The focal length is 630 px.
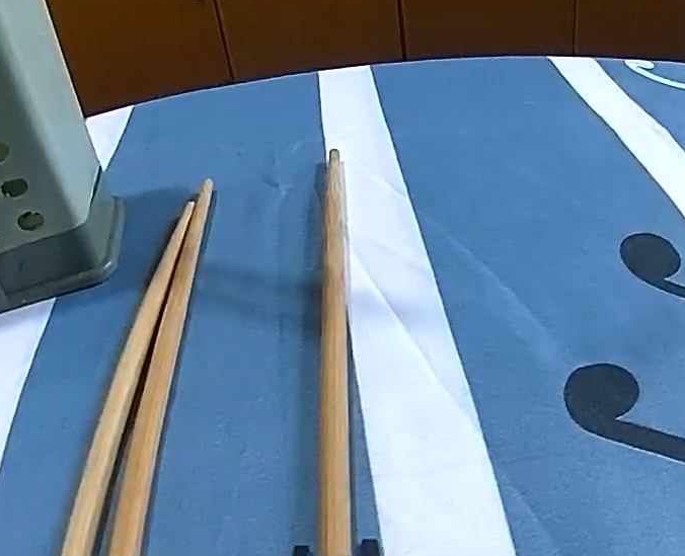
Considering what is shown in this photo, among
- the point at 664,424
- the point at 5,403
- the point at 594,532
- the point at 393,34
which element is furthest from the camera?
the point at 393,34

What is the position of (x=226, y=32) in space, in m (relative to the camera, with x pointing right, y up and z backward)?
(-0.241, 0.538, -1.259)

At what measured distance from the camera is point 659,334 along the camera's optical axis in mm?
166

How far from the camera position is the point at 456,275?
193mm

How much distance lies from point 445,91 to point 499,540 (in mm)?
236

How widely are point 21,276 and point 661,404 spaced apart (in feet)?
0.69

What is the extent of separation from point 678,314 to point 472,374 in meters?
0.07

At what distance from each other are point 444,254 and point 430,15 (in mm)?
1256

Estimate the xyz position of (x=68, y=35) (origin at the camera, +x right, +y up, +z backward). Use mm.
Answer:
(-572, 549, -1184)

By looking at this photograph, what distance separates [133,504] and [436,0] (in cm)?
135.5

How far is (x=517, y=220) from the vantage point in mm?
214

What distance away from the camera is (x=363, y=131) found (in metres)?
0.28

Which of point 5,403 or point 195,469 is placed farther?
point 5,403

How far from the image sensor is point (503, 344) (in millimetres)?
168

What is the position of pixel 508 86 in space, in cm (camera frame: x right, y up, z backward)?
(8.4, 10.2, -30.6)

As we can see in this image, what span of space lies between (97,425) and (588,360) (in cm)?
13.5

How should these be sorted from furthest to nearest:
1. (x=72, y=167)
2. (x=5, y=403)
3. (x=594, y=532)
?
1. (x=72, y=167)
2. (x=5, y=403)
3. (x=594, y=532)

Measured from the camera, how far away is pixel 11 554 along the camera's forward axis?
13.1 cm

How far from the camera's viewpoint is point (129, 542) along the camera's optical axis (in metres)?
0.13

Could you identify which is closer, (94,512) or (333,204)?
(94,512)

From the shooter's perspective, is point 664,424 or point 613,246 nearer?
point 664,424

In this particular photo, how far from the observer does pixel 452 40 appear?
134.7 cm

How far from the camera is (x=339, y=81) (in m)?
0.32
